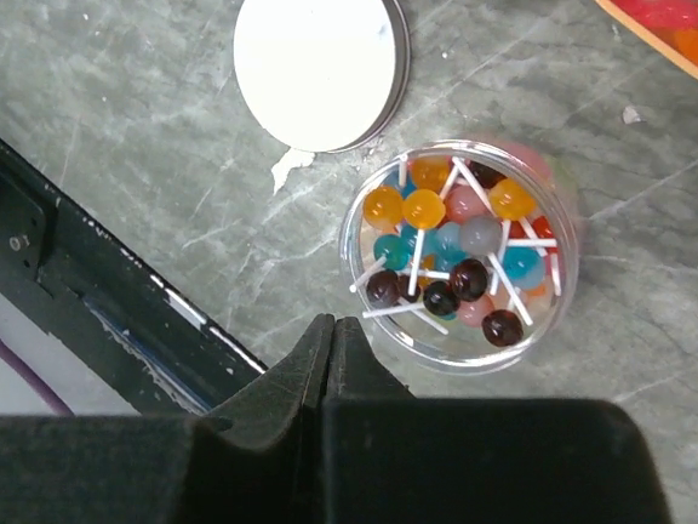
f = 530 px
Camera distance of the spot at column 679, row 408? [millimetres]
Approximately 220 millimetres.
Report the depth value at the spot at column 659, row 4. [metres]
Approximately 0.162 metres.
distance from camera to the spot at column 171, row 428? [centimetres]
Approximately 3.4 centimetres.
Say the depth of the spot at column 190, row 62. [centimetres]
Approximately 27.5 centimetres.
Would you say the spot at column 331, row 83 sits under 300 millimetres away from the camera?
Yes.
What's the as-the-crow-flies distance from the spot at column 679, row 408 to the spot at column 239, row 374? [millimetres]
Approximately 241 millimetres.
